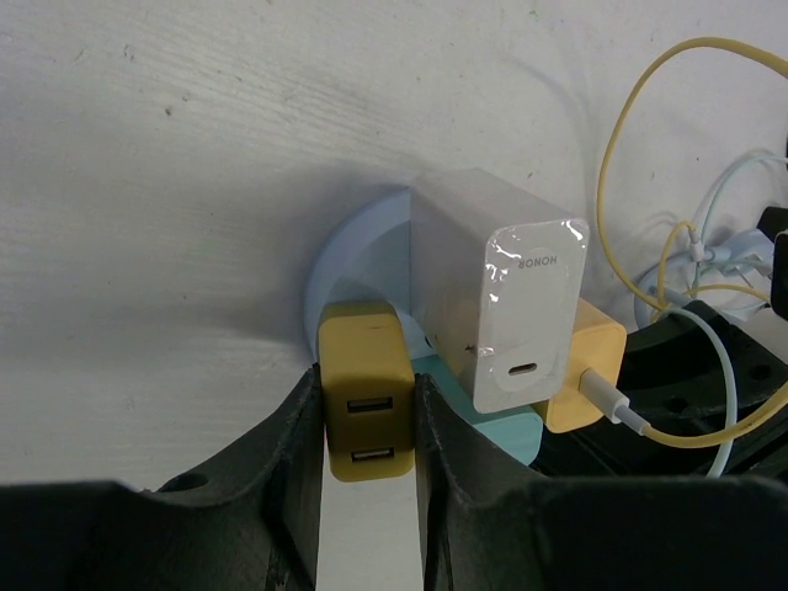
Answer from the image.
0.4 inches wide hole, the separate yellow plug at pixel [367, 381] pass or not
Answer: No.
